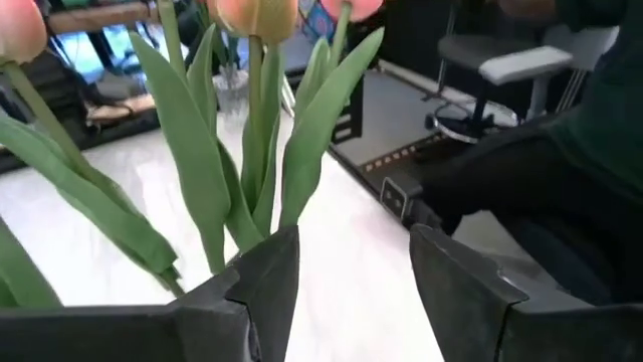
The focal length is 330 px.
What's the depth to the surface at (268, 59)?
(A) 5.1 in
(B) 3.3 in
(C) 11.8 in
(D) 7.8 in
A
how far is the surface at (41, 93) from the surface at (268, 59) in real life
(A) 11.2 in
(B) 47.0 in
(C) 22.9 in
(D) 96.3 in
C
What is the direct line distance between the surface at (432, 102) and the surface at (305, 325)?
(A) 26.1 in
(B) 92.5 in
(C) 49.1 in
B
Which one's further back, the surface at (41, 93) or the surface at (194, 141)?
(A) the surface at (194, 141)
(B) the surface at (41, 93)
B
Which is nearer to the camera, would you say: the surface at (305, 325) or the surface at (382, 143)?
(A) the surface at (305, 325)
(B) the surface at (382, 143)
A
